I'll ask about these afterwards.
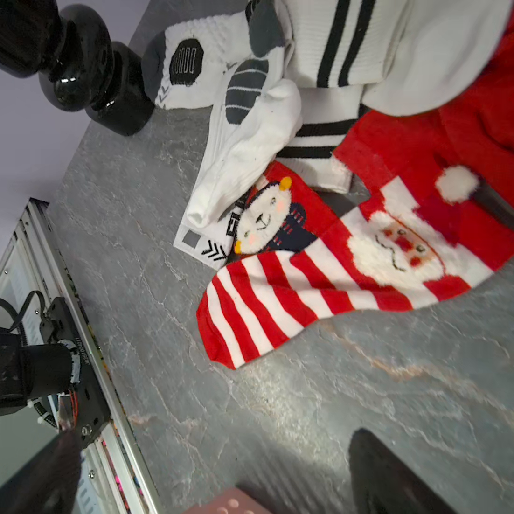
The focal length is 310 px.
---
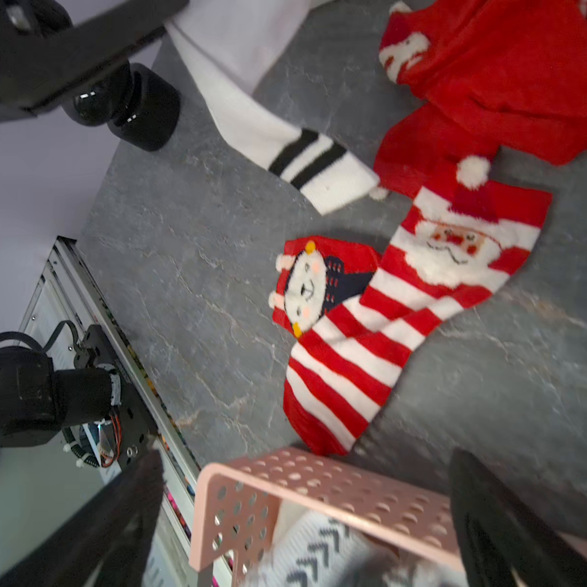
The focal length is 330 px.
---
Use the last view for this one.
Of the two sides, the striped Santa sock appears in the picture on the right.
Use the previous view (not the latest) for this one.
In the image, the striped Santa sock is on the right.
